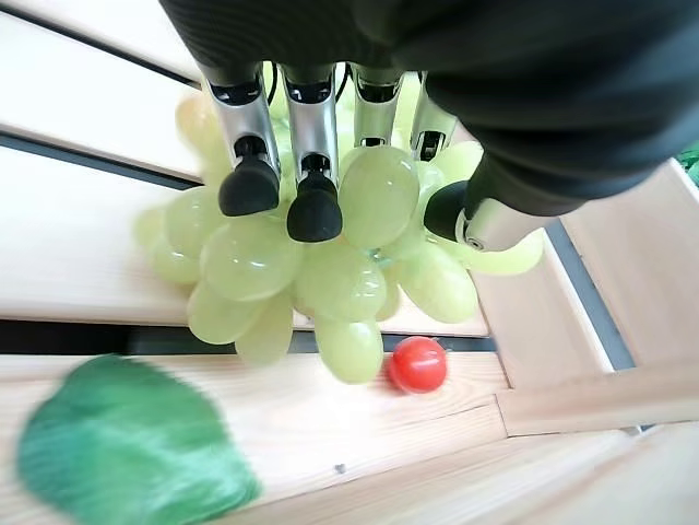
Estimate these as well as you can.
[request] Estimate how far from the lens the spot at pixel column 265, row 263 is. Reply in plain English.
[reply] The z-distance from the camera to the spot at pixel column 265, row 263 is 11.2 cm.
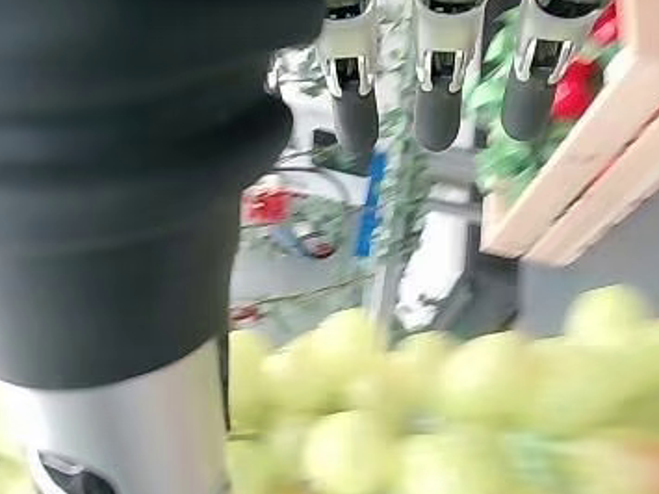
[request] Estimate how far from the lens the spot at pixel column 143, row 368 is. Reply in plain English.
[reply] The z-distance from the camera to the spot at pixel column 143, row 368 is 6.9 cm.
